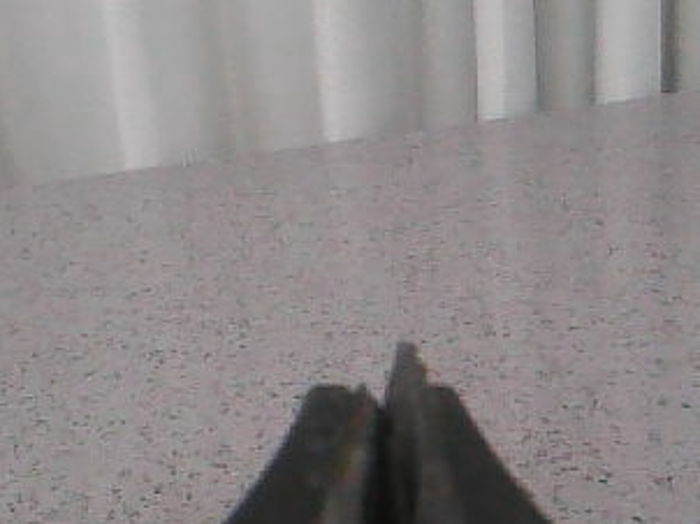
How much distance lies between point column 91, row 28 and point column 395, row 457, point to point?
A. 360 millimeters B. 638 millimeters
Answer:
B.
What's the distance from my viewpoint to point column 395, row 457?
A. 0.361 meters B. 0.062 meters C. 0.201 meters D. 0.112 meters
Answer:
D.
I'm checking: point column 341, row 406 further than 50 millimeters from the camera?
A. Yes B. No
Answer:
A.
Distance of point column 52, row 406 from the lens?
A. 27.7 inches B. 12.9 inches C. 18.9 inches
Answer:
C.
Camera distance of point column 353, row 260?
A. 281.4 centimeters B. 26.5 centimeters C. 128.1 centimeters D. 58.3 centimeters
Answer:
D.
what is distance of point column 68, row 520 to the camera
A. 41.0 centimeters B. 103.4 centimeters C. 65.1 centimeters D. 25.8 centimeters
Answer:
A.
